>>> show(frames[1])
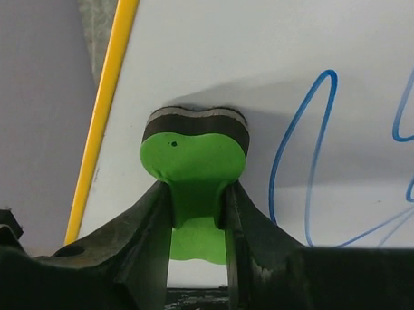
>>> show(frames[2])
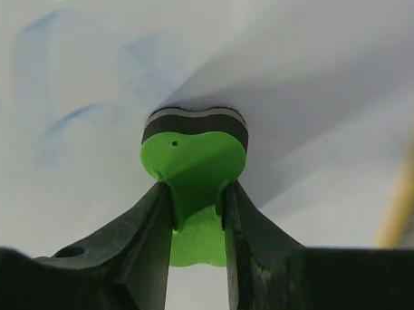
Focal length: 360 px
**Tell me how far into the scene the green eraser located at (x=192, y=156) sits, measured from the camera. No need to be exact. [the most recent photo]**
0.12 m

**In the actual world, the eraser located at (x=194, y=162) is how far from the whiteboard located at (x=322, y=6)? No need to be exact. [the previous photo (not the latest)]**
0.06 m

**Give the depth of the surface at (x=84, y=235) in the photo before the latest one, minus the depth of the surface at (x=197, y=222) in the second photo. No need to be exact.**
0.05 m

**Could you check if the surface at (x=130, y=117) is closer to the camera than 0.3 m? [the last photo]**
Yes

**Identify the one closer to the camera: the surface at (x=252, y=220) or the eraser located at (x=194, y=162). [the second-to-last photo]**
The surface at (x=252, y=220)

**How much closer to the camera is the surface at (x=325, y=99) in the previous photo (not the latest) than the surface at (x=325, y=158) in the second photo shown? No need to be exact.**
0.04 m

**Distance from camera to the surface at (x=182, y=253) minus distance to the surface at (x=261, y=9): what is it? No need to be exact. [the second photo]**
0.04 m

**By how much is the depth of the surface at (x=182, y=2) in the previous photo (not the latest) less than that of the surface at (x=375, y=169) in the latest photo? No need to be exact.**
0.06 m

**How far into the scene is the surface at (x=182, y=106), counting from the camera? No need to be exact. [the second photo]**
0.13 m

